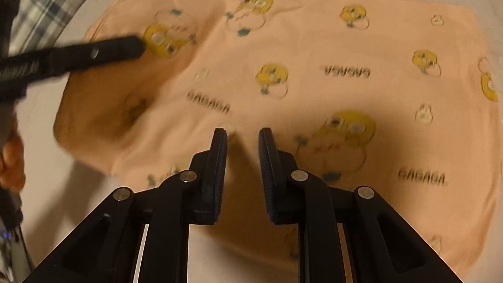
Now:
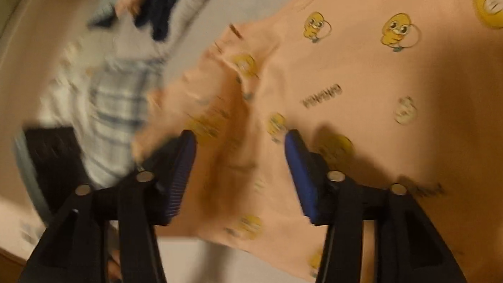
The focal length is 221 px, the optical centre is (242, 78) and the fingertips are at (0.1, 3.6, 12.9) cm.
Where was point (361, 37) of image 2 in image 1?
[395, 47]
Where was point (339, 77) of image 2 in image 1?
[368, 64]
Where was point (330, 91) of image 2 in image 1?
[359, 71]
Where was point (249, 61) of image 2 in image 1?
[267, 3]
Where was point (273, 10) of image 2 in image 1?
out of view
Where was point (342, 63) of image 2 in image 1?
[373, 56]
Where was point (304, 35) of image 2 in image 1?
[340, 16]
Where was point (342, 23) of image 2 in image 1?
[381, 28]
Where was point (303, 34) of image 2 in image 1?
[339, 15]
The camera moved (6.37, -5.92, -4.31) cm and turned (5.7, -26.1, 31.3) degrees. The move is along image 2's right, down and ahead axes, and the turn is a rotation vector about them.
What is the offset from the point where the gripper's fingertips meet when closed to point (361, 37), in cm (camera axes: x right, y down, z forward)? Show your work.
Same point in image 1: (395, 47)
Lens distortion: too large to triangulate
Estimated depth ≈ 11.0 cm
Right of the camera ≈ 6.7 cm
Down from the camera ≈ -2.3 cm
Offset = (right, down, depth) - fingertips = (6.7, -2.3, 11.0) - (0.1, 3.6, 12.9) = (6.6, -5.9, -1.9) cm
Between the fingers? no
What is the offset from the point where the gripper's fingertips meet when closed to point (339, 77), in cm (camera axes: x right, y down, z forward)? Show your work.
Same point in image 1: (368, 64)
Lens distortion: too large to triangulate
Estimated depth ≈ 11.7 cm
Right of the camera ≈ 5.5 cm
Down from the camera ≈ 0.0 cm
Offset = (right, down, depth) - fingertips = (5.5, 0.0, 11.7) - (0.1, 3.6, 12.9) = (5.4, -3.6, -1.2) cm
Between the fingers? no
